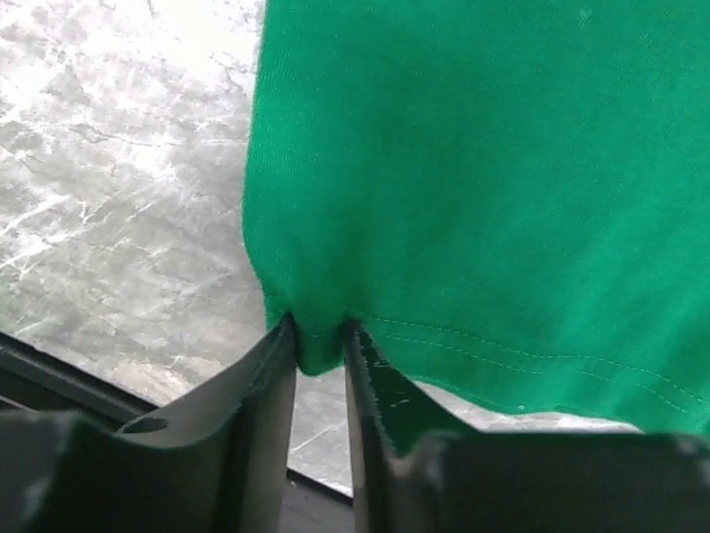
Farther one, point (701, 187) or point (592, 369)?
point (592, 369)

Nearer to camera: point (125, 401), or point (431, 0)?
point (431, 0)

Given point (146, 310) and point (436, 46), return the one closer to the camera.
point (436, 46)

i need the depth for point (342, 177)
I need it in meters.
0.119 m

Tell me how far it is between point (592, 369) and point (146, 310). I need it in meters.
0.135 m

